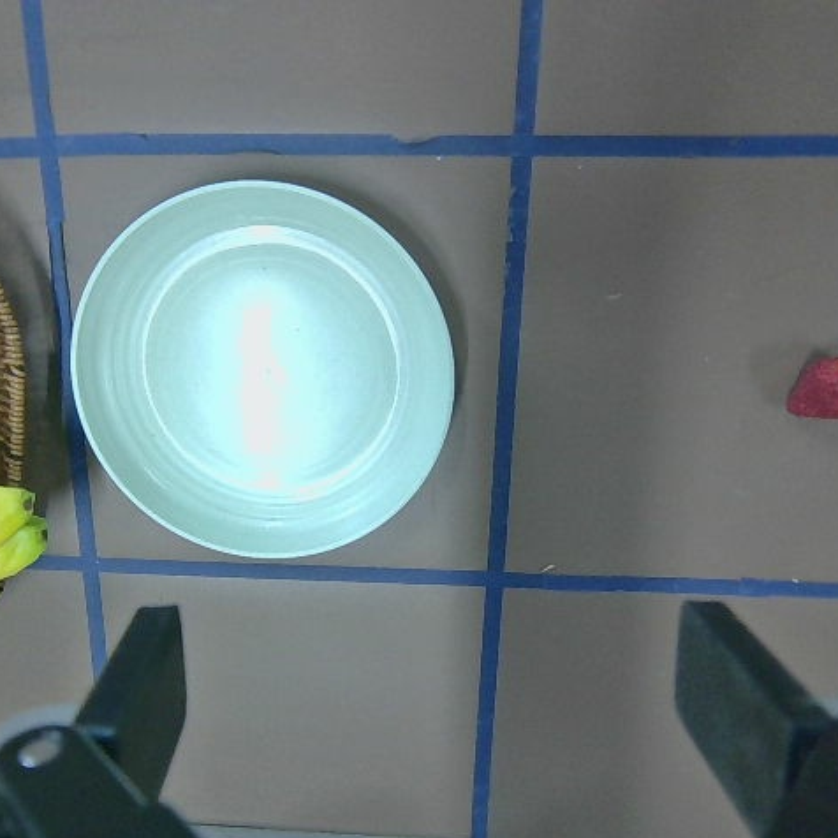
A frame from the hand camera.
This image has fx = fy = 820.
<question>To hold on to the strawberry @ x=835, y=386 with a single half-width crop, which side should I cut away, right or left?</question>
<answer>left</answer>
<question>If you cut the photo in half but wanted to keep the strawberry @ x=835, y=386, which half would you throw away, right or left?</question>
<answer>left</answer>
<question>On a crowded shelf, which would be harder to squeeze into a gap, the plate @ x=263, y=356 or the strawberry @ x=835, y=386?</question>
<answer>the plate</answer>
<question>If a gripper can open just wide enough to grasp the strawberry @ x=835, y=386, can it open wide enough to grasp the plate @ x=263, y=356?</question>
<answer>no</answer>
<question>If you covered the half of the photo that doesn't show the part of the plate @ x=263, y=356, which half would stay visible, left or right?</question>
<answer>left</answer>
